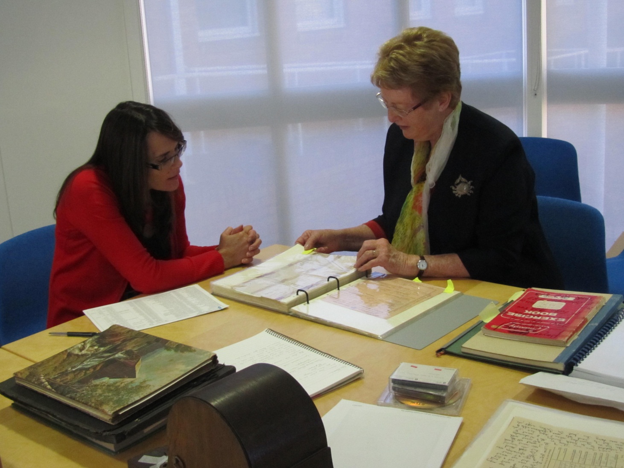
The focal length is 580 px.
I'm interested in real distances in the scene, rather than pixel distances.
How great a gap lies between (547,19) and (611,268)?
1.62 m

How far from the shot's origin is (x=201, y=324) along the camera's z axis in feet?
4.81

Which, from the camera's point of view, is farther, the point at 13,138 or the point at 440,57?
the point at 13,138

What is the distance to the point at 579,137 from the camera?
11.1ft

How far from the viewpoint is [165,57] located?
319 cm

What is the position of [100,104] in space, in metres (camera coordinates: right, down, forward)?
(-1.13, -0.69, 3.07)

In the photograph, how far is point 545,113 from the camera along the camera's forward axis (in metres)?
3.47

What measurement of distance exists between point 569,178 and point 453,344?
193 centimetres

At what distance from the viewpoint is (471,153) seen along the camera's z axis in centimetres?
177

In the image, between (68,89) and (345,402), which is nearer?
(345,402)

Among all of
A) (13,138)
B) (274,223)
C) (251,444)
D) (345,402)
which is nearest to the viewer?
(251,444)

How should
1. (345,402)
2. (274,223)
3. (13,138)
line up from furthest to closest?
(274,223) → (13,138) → (345,402)

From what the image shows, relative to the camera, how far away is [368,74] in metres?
3.49

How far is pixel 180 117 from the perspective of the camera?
3.28 metres

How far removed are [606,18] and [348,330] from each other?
108 inches

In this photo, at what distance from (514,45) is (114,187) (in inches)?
105

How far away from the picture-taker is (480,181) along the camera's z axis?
1750 millimetres

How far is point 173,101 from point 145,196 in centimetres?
155

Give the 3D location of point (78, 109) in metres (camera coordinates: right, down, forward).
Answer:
(-1.23, -0.66, 3.04)

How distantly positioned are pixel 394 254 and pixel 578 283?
75 centimetres

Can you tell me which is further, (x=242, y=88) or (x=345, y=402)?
(x=242, y=88)

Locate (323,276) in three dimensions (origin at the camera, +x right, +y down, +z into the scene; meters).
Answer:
(0.03, 0.12, 1.67)

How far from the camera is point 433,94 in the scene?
1776 mm
